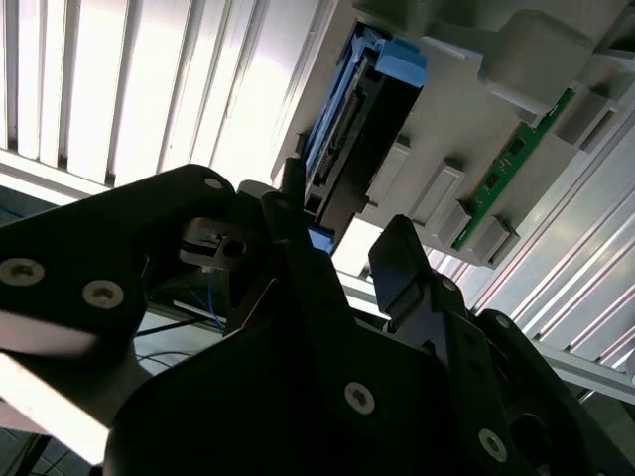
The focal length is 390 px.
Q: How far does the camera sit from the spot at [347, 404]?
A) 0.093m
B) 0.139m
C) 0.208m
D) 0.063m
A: D
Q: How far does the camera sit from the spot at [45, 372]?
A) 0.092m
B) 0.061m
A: B
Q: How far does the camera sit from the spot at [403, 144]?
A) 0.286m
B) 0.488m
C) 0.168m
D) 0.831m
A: A
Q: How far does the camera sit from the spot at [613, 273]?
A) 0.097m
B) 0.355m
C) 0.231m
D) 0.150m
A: B
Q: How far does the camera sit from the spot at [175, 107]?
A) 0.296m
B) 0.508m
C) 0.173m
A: A
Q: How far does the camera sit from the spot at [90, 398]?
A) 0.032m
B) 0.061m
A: B
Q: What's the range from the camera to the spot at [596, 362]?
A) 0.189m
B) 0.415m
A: B
